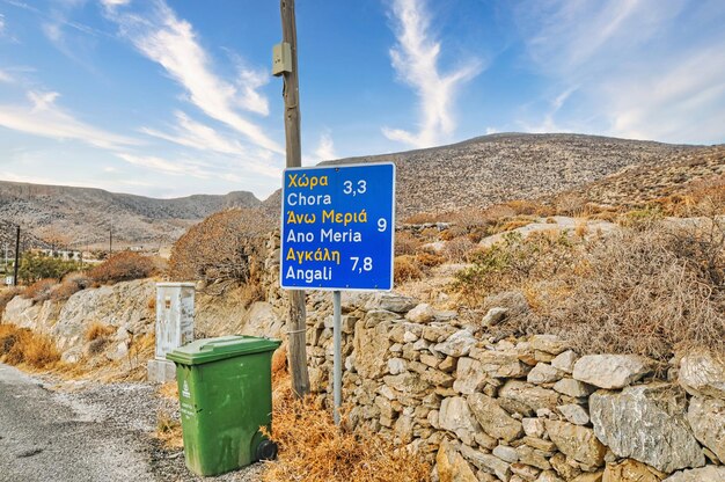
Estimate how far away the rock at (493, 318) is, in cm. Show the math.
Edge pixels: (482, 326), (506, 308)
True span ~ 25.6 cm
Apparent span = sqrt((506 - 482)**2 + (326 - 308)**2) = 30 px
Focal length ~ 450 px
Depth = focal length * true span / apparent span = 450 * 25.6 / 30 = 384.0 cm
